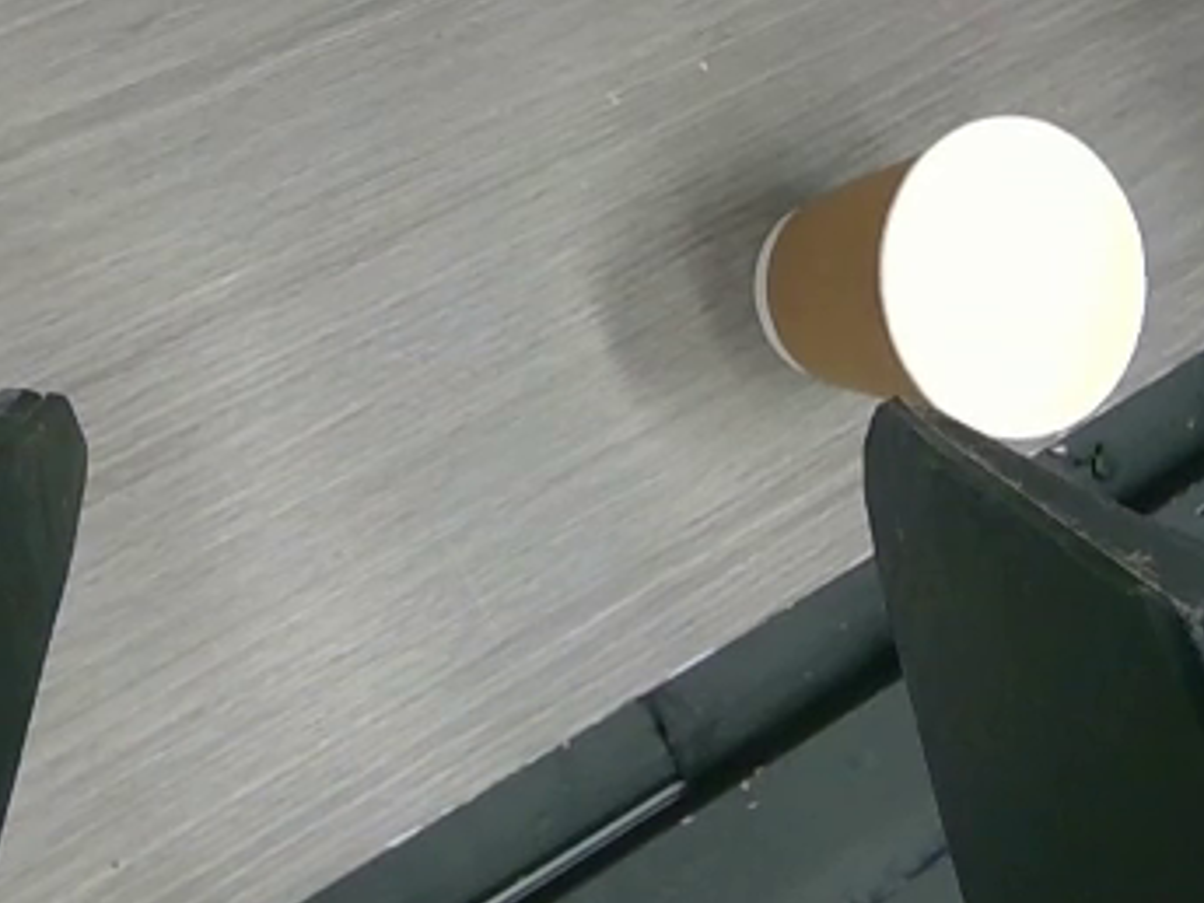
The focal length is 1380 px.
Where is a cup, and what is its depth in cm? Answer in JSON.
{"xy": [967, 281], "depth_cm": 36.9}
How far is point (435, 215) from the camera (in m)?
0.416
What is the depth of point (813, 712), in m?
0.460
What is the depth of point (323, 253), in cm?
40.3
